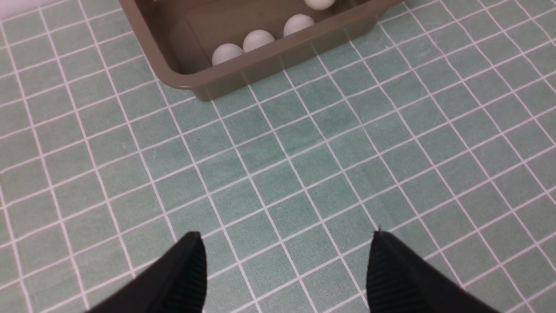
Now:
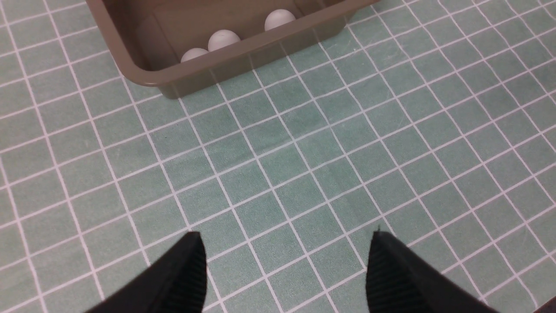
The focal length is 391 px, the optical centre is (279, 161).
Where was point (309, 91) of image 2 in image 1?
[340, 90]
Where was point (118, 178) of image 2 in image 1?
[154, 179]
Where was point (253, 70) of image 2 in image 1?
[283, 71]
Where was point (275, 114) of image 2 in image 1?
[306, 114]
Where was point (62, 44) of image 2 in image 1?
[99, 50]
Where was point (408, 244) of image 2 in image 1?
[444, 245]
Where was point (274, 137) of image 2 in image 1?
[306, 137]
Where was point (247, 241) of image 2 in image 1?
[281, 241]
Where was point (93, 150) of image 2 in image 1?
[130, 152]
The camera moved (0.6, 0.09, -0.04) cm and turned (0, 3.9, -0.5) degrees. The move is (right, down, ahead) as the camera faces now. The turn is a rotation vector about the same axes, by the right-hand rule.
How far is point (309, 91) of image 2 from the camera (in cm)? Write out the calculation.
Same point in image 1: (340, 90)
Lens distortion: small
Corrected for the turn = (340, 90) rotated by (0, -3.9, 0.5) degrees = (314, 91)
Disparity in x = 314 - 309 = 5 px, too small to triangulate
Depth by eye ~ 47.4 cm
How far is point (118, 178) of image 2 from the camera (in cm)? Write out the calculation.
Same point in image 1: (154, 179)
Lens distortion: small
Corrected for the turn = (154, 179) rotated by (0, -3.9, 0.5) degrees = (124, 178)
Disparity in x = 124 - 118 = 6 px, too small to triangulate
Depth by eye ~ 40.8 cm
